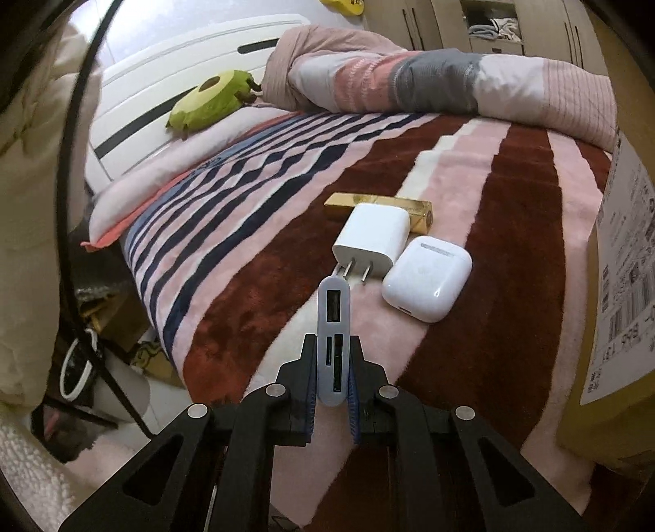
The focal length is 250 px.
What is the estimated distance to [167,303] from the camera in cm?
22.8

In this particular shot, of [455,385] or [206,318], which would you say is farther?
[206,318]

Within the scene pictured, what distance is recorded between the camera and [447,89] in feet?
1.118

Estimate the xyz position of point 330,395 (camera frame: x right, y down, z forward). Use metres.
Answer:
(0.002, 0.048, 0.096)

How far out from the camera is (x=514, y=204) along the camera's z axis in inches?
6.06

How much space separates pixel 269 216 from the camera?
9.86 inches

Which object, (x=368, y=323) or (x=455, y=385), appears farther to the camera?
(x=368, y=323)

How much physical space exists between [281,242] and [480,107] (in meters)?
0.458

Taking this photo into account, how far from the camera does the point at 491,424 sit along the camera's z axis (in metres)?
0.079

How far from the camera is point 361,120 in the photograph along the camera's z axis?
472mm

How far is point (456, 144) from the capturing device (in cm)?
24.8

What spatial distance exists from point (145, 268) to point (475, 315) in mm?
397

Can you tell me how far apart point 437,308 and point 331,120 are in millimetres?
579

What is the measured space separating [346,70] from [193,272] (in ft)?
1.856

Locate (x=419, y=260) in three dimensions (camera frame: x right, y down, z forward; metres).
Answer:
(0.052, -0.011, 0.135)

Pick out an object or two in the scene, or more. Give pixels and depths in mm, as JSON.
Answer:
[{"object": "card reader", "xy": [335, 344], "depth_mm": 102}]

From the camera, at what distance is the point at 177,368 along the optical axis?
186 mm

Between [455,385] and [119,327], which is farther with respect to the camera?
[119,327]
